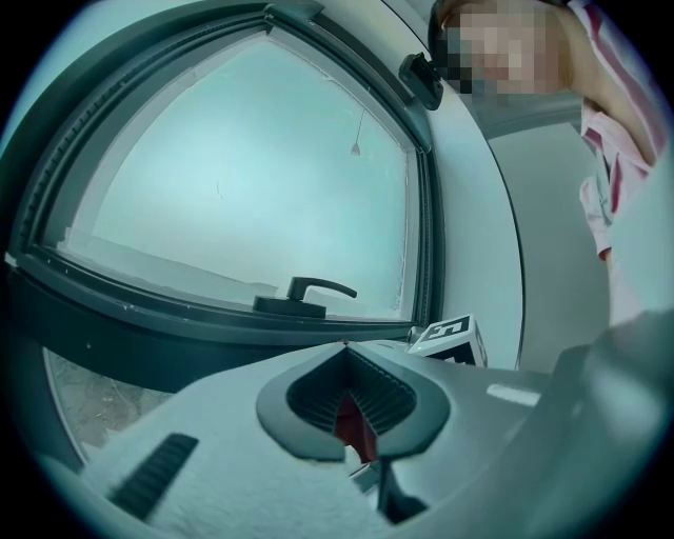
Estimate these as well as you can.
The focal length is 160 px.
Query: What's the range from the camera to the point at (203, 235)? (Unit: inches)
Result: 7.3 inches
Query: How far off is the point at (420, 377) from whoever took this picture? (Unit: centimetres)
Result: 6.1 centimetres
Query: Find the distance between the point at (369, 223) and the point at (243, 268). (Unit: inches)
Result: 12.6 inches
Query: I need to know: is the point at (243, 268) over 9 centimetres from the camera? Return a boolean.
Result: true
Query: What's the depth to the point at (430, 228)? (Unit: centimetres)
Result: 50.5 centimetres
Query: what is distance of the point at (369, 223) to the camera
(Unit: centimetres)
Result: 41.6 centimetres
